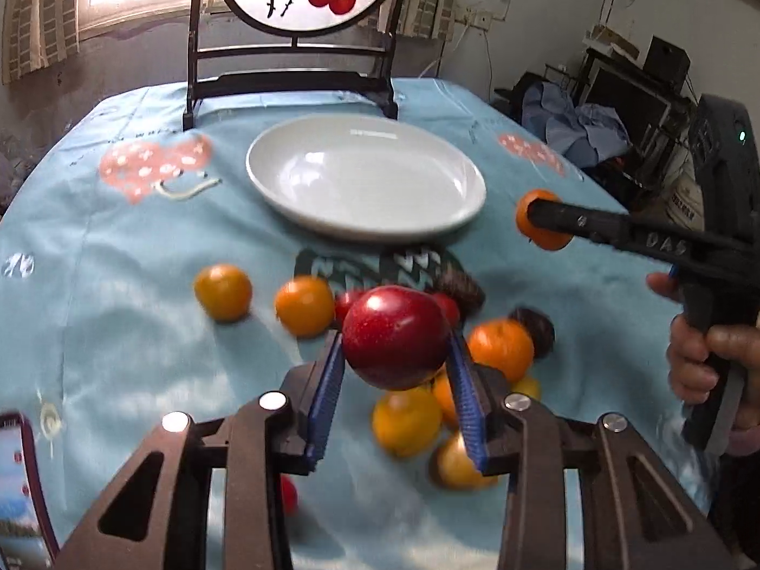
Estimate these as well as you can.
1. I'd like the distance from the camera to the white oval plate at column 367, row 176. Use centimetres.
The camera sees the white oval plate at column 367, row 176 at a depth of 37.0cm.
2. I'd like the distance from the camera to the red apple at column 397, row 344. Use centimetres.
The camera sees the red apple at column 397, row 344 at a depth of 10.2cm.
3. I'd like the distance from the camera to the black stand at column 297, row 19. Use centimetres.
The camera sees the black stand at column 297, row 19 at a depth of 42.5cm.
